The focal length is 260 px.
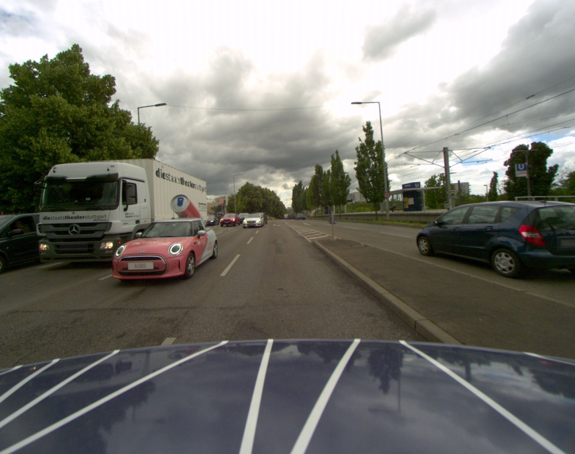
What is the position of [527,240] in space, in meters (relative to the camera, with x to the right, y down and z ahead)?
(4.45, 0.24, 5.12)

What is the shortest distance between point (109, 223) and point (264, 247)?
618 cm

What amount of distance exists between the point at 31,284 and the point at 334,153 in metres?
35.9

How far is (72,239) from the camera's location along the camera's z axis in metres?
7.13

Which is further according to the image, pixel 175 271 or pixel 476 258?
pixel 476 258

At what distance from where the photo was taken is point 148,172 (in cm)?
928

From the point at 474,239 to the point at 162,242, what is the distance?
7475mm

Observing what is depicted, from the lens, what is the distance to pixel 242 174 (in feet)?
201

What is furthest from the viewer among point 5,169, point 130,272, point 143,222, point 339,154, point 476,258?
point 339,154

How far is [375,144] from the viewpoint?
2668 centimetres

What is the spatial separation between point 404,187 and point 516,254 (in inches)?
1234

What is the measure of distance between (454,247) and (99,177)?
33.2ft

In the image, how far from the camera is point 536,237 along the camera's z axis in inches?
201

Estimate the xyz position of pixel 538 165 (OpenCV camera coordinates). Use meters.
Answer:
(38.57, -9.59, 41.71)

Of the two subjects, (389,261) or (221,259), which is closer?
(389,261)

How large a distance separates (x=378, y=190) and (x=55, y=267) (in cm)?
2504

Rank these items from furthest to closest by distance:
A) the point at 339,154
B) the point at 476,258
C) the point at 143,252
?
the point at 339,154, the point at 476,258, the point at 143,252

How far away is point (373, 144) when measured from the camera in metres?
26.5

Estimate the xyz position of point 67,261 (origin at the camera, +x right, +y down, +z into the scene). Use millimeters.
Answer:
(-6389, 1003, 7104)

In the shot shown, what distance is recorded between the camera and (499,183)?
61.7 meters

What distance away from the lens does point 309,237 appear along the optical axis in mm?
14831

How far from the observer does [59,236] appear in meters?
7.23

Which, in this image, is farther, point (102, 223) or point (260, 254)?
point (260, 254)
